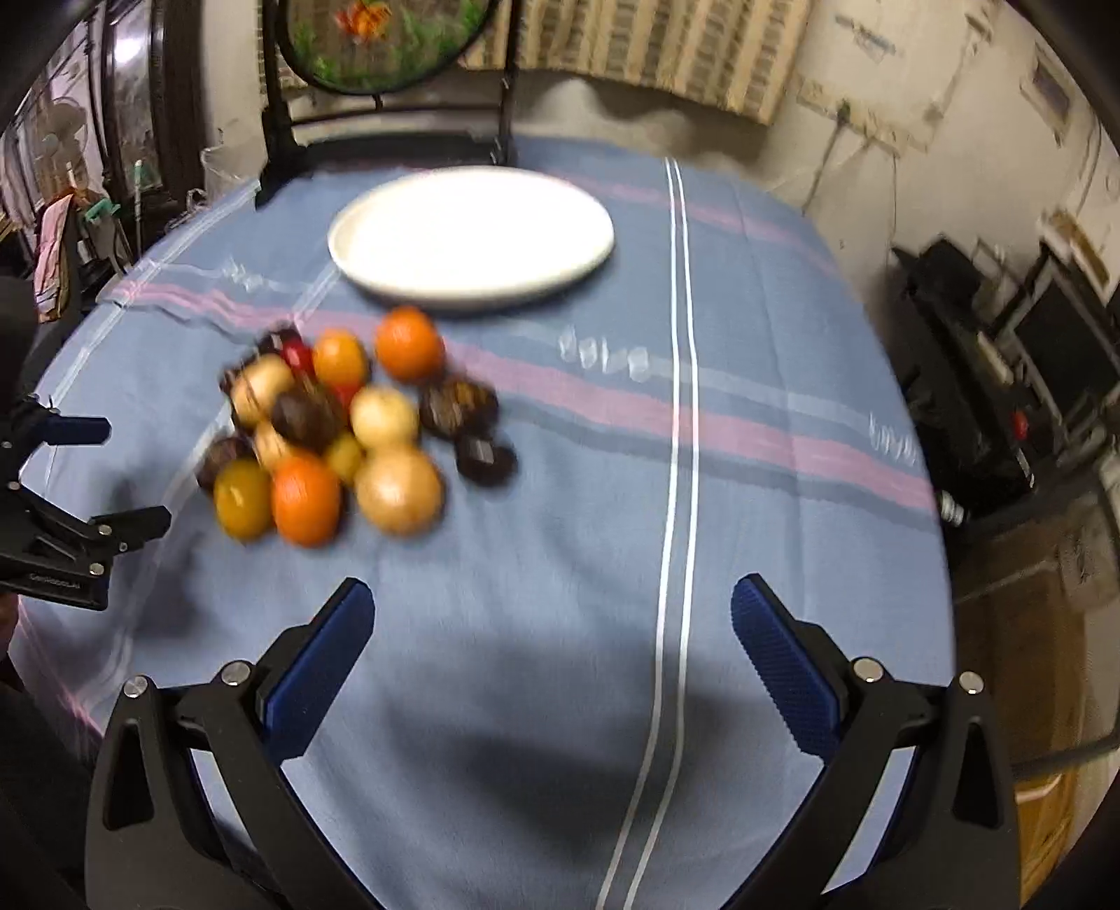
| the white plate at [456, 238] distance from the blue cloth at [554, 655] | 0.35 metres |
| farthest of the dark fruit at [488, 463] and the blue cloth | The dark fruit |
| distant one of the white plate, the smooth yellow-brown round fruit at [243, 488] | The white plate |
